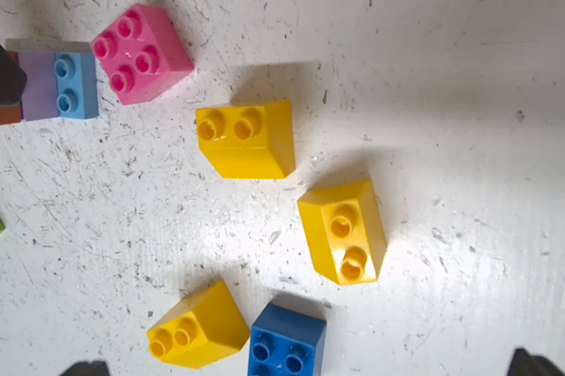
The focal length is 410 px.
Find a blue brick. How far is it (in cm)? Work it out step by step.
Pixel: (287, 354)
Opposite edges: (249, 343), (321, 367)
Span in the image = √((321 − 249)² + (367 − 343)²) = 76 px
True span ≈ 3.4 cm
Distance from the camera = focal length × true span / span in the image = 410 × 3.4 / 76 = 18.3 cm
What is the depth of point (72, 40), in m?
0.218
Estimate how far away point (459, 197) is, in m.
0.171
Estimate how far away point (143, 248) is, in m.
0.227
